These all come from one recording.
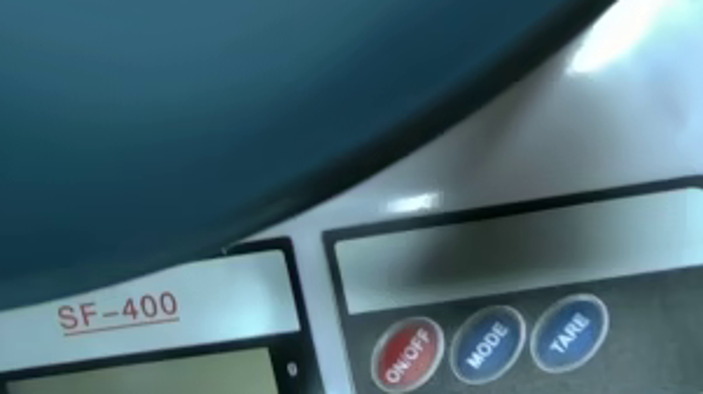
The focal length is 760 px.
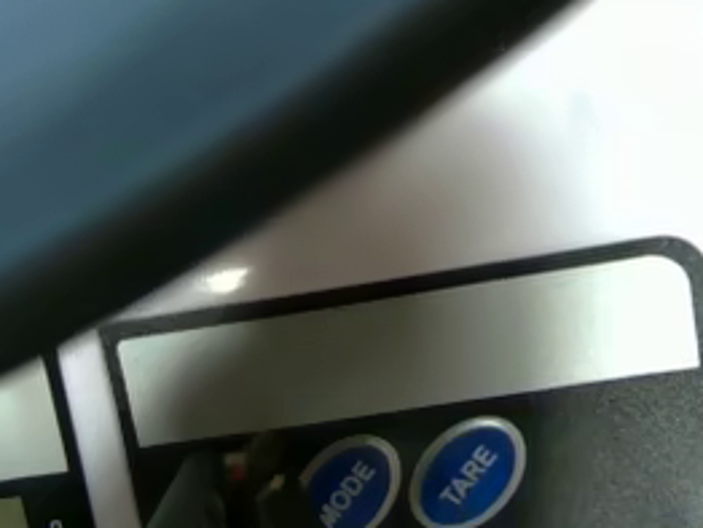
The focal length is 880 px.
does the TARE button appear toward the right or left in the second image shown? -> right
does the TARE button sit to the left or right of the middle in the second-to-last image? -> right
